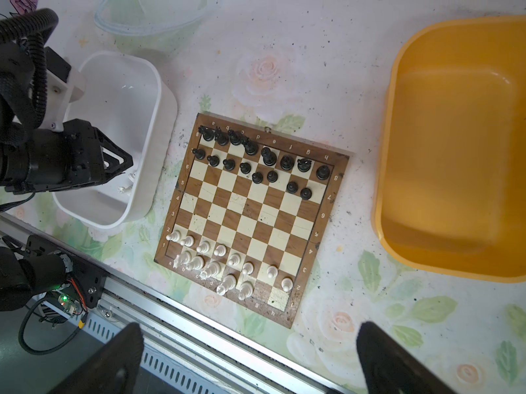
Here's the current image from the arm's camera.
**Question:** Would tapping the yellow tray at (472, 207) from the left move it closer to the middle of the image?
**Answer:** no

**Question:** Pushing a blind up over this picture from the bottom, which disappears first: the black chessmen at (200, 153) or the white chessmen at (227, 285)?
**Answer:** the white chessmen

